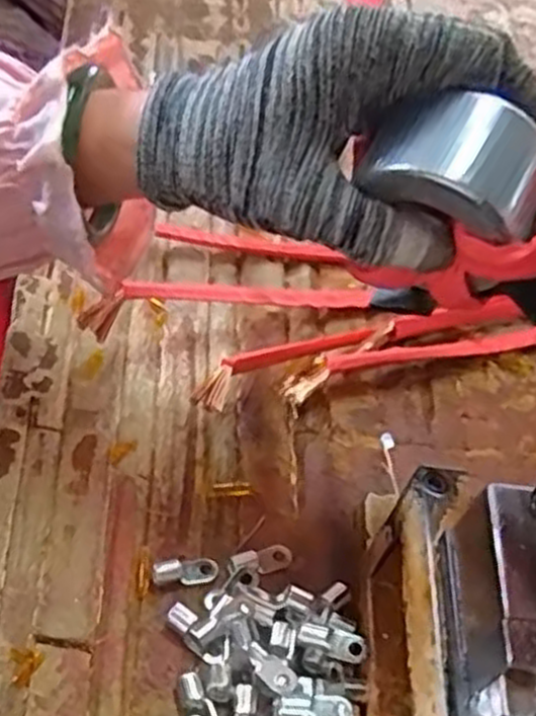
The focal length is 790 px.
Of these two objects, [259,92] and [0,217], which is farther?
[0,217]

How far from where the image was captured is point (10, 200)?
1.086ft

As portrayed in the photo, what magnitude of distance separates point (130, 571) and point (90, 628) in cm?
3.4

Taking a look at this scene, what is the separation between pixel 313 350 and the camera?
45.2 cm

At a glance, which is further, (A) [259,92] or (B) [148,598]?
(B) [148,598]

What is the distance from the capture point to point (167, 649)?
332mm

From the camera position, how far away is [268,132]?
11.24 inches

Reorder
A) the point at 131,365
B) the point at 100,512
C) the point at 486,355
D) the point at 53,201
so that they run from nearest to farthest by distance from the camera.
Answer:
the point at 53,201 < the point at 100,512 < the point at 131,365 < the point at 486,355

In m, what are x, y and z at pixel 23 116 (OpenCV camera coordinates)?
(-0.098, -0.093, 0.328)

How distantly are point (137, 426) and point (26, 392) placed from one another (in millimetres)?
61

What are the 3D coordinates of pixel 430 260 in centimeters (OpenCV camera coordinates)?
(5.4, -3.0, 29.5)

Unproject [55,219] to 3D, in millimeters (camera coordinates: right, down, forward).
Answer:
(-86, -54, 327)

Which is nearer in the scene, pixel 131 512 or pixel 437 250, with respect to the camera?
pixel 437 250

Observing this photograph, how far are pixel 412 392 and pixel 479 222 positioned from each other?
20.1 centimetres

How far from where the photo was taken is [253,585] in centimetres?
35.9

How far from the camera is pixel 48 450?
39.2cm

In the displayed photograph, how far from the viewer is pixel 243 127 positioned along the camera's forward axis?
0.950ft

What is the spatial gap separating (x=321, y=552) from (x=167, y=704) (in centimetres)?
10.6

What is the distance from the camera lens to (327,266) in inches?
20.60

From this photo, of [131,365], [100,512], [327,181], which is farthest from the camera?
[131,365]

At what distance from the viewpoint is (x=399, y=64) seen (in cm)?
28.0

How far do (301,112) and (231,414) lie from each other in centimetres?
18.9

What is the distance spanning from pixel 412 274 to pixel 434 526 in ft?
0.303
